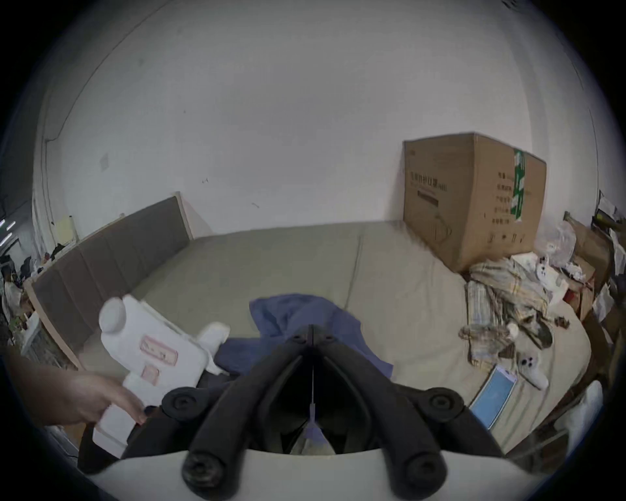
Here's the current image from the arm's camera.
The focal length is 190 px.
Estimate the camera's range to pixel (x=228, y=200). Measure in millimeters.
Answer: The camera is 1101 mm from pixel (x=228, y=200).
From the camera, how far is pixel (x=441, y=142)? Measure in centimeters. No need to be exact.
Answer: 52 cm from the camera.
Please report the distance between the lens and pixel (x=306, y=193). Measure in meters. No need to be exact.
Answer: Pixel (x=306, y=193) sits about 1.06 m away.
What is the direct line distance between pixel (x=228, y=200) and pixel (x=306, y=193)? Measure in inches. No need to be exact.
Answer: Around 21 in.
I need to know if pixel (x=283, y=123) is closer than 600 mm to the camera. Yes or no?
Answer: No
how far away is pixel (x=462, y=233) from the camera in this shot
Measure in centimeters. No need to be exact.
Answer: It's roughly 50 cm from the lens.
